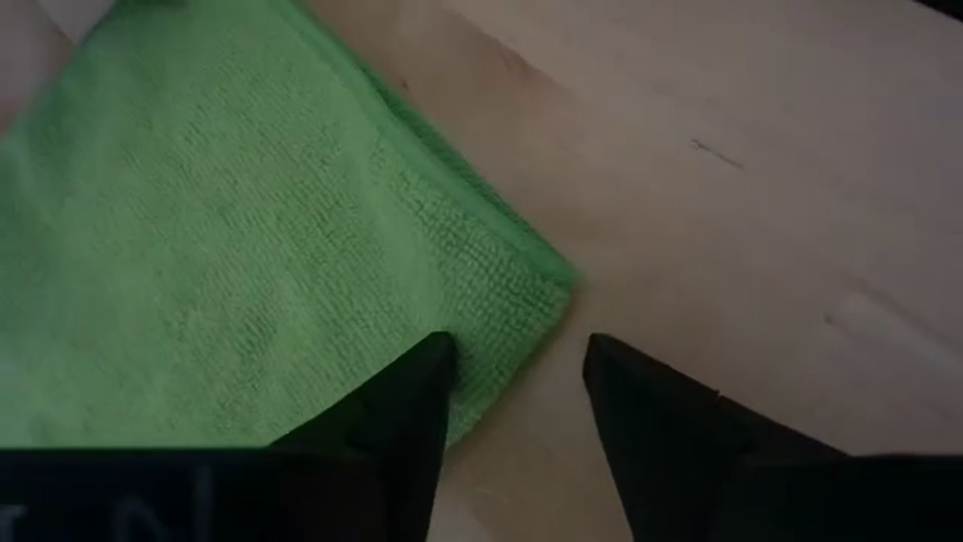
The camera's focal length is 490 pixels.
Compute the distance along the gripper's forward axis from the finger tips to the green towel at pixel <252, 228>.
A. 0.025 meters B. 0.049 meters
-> B.
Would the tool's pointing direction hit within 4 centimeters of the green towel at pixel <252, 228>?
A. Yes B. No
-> B.
